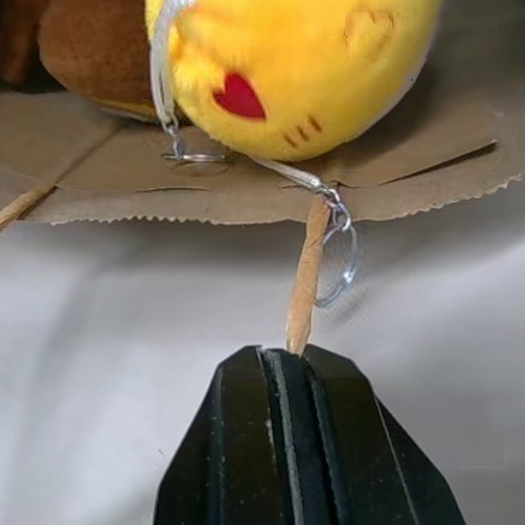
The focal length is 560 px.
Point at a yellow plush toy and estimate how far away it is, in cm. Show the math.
Position in the image: (290, 58)
Opposite edges: (167, 64), (422, 64)
Apparent size = 422 - 167 = 255 px
Physical size ~ 5.5 cm
Depth = focal length * physical size / apparent size = 560 * 5.5 / 255 = 12.1 cm
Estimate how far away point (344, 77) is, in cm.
11.4
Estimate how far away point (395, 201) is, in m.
0.123
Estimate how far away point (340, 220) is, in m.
0.126
